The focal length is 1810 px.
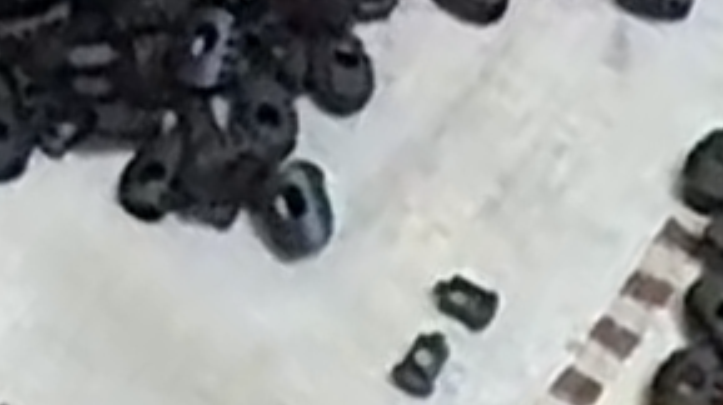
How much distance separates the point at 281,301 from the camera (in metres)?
0.44

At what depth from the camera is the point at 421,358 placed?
17.02 inches

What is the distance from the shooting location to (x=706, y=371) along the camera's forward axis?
1.406 feet

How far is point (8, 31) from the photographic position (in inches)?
18.41

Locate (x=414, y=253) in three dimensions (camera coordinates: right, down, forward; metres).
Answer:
(0.013, 0.013, 0.450)

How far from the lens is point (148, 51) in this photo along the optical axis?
1.530ft

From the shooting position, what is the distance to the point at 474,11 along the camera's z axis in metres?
0.49

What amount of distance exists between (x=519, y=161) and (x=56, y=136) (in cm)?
12.0

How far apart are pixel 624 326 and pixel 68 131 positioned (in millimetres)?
150

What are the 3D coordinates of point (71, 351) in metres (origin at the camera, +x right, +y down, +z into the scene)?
(-0.070, 0.036, 0.435)

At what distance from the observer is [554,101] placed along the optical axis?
480 mm

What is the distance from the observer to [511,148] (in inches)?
18.55

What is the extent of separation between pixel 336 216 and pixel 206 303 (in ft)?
0.13

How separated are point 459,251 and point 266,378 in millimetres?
60

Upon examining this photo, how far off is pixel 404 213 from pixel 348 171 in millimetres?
19

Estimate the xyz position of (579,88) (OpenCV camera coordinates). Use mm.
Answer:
(58, -30, 481)

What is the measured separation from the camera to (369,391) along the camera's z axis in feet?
1.40

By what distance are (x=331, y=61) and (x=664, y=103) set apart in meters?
0.09
